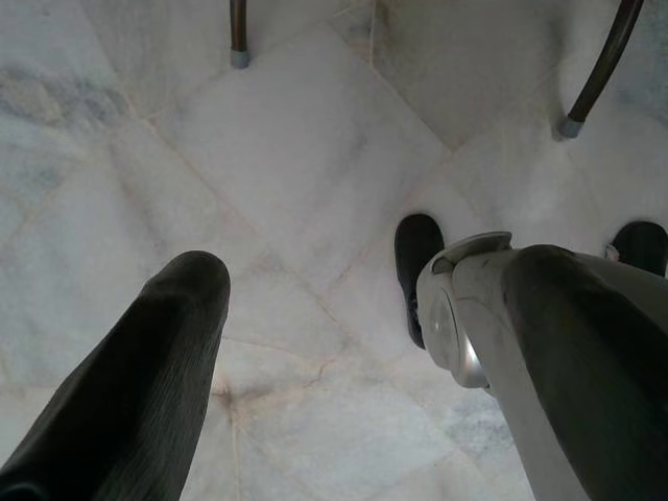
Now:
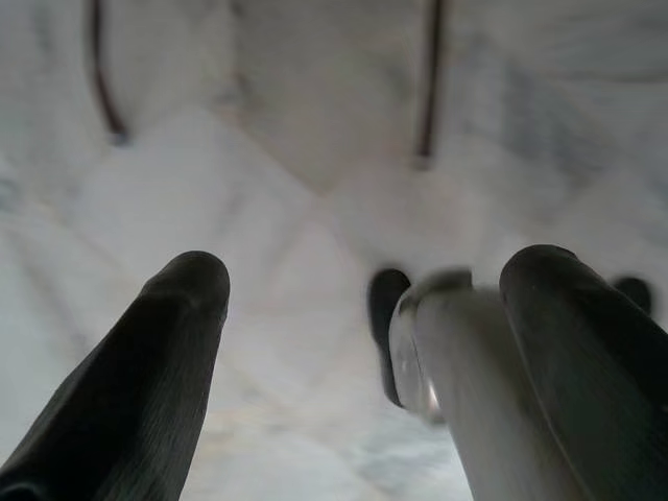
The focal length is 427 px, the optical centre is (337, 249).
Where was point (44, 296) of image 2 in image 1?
[139, 218]
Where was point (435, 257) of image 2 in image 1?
[563, 229]
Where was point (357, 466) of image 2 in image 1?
[446, 426]
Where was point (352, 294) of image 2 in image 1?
hidden
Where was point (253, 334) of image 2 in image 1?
[360, 284]
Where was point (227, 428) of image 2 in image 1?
[318, 374]
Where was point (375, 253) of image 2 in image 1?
[501, 216]
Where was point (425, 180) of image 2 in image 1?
[567, 147]
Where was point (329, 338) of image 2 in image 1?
hidden
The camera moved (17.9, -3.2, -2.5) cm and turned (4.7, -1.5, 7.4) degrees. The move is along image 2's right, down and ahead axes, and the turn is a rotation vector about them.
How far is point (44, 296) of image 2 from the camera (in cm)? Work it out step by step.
Match in image 1: (139, 218)
Lens distortion: small
With the camera's turn undone = (139, 218) rotated by (-4.7, 1.5, -7.4) degrees = (152, 278)
Disparity in x = 152 - 44 = 108 px
Pixels from centre = 152 - 337 = -185 px
Depth = (focal length * move right - pixels from centre * move ahead) / disparity = (427 * 17.9 - (-185) * (-2.5)) / 108 = (7643.3 - 462.5) / 108 = 7180.8 / 108 = 66.5 cm
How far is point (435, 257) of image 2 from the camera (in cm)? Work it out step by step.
Match in image 1: (563, 229)
Lens distortion: small
With the camera's turn undone = (563, 229) rotated by (-4.7, 1.5, -7.4) degrees = (574, 234)
Disparity in x = 574 - 435 = 139 px
Pixels from centre = 574 - 337 = 237 px
Depth = (focal length * move right - pixels from centre * move ahead) / disparity = (427 * 17.9 - 237 * (-2.5)) / 139 = (7643.3 - (-592.5)) / 139 = 8235.8 / 139 = 59.3 cm
